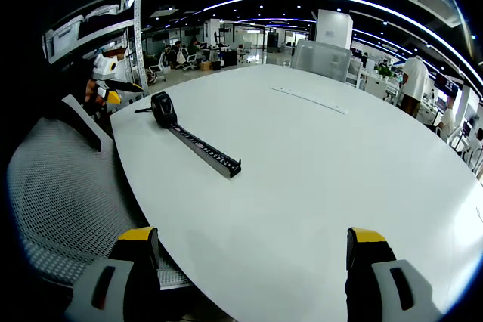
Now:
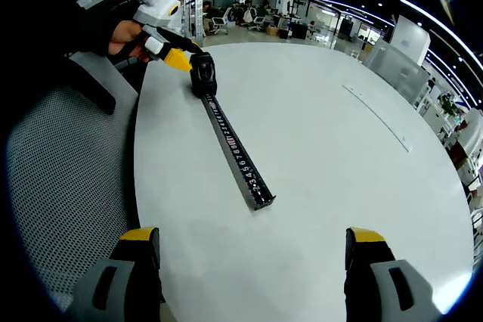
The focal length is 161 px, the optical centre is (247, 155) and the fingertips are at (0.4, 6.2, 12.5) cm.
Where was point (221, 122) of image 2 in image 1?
[188, 136]
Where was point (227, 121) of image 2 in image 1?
[191, 135]
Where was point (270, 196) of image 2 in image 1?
[237, 164]
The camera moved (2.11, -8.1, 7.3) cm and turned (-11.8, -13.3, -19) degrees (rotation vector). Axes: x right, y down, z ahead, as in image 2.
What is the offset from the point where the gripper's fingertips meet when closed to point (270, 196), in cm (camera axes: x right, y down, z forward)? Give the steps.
Match in image 1: (237, 164)
Lens distortion: small
Corrected for the turn = (237, 164) rotated by (11.8, 13.3, 19) degrees = (277, 133)
Shift in y = 133 - 196 = -63 px
Pixels from centre = 133 - 155 = -22 px
Depth = (focal length · move down - pixels from centre · move ahead) / shift = (161 · (-8.1) - (-22) · 7.3) / (-63) = (-1304.1 - (-160.6)) / (-63) = -1143.5 / (-63) = 18.2 cm
Right of the camera = (x - centre x) · depth / focal length = (270 - 247) · 18.2 / 161 = 2.6 cm
Down from the camera = (y - centre y) · depth / focal length = (196 - 155) · 18.2 / 161 = 4.6 cm
From the fingertips = (right, down, depth) - fingertips = (2.6, 4.6, 18.2) - (0.4, 6.2, 12.5) = (2.2, -1.6, 5.7) cm
Between the fingers? no
